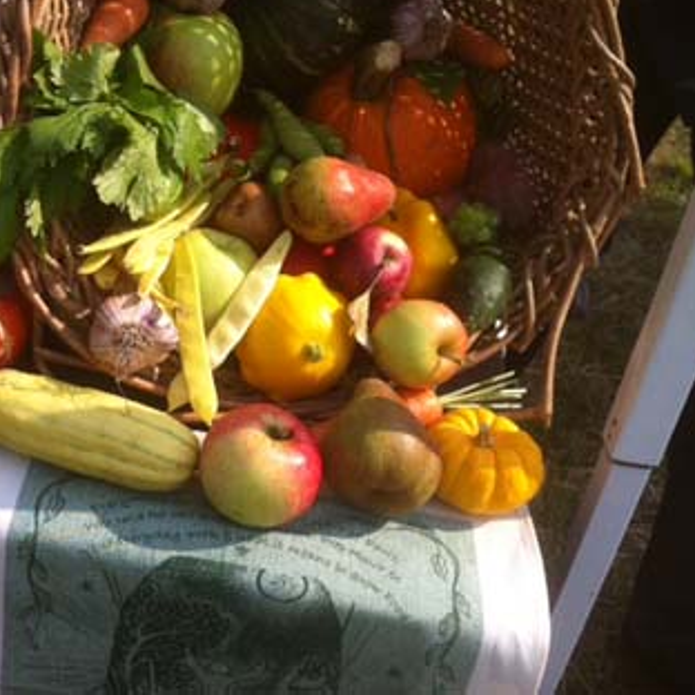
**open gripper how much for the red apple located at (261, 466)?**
7.8 centimetres.

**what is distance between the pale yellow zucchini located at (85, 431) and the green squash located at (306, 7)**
37.8 centimetres.

